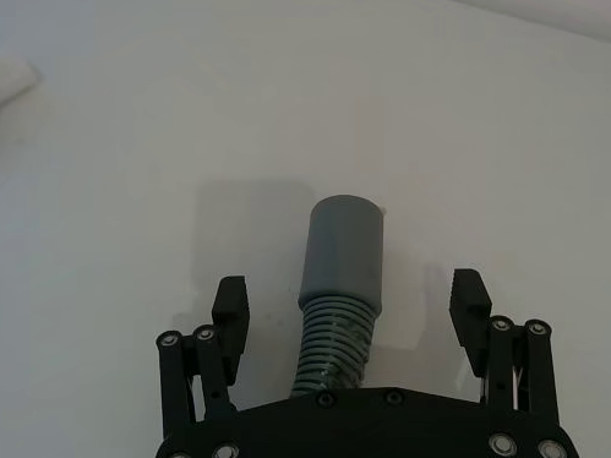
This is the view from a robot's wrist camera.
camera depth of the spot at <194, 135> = 23.6 centimeters.
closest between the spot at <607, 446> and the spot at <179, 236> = The spot at <607, 446>.
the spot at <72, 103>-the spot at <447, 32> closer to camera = The spot at <72, 103>.
